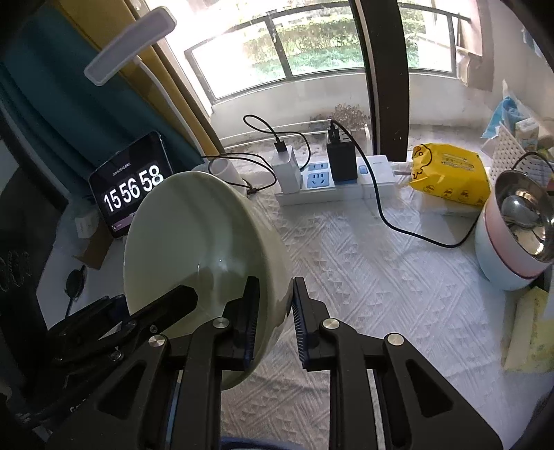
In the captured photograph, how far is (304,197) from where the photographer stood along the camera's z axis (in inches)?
12.62

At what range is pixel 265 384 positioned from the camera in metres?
0.194

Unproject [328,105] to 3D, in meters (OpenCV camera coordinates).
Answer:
(0.447, -0.994, 1.519)

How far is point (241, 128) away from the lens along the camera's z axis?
6.077 ft

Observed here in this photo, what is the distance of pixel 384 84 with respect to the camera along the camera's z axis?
275mm

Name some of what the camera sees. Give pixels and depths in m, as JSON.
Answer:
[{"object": "yellow pack", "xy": [447, 177], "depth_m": 0.199}]

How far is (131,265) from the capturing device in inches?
4.84

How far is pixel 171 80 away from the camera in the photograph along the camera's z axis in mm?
260

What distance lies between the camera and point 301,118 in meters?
1.680

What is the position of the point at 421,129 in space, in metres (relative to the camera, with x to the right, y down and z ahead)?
(1.282, -0.841, 1.380)

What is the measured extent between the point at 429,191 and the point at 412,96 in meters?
1.680

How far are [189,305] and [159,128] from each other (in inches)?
13.47

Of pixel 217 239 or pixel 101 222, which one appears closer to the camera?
pixel 217 239

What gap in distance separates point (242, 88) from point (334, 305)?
6.418ft

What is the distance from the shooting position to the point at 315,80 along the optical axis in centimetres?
138.2

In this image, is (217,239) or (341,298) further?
(341,298)

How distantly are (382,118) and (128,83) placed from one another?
457 mm
